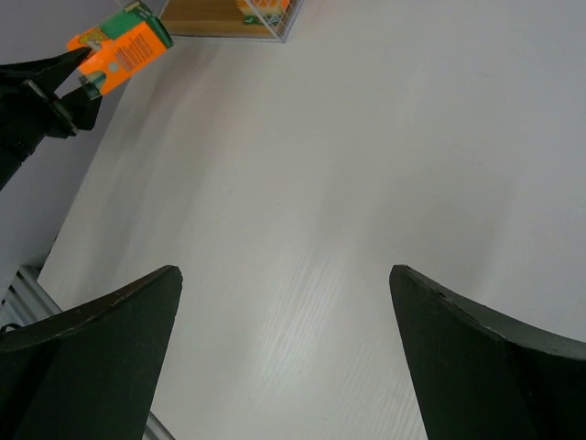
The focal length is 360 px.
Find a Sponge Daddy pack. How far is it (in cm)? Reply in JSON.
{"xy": [131, 38], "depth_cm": 44.1}
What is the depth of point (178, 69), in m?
0.574
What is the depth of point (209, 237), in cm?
43.9
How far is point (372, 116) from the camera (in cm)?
36.4
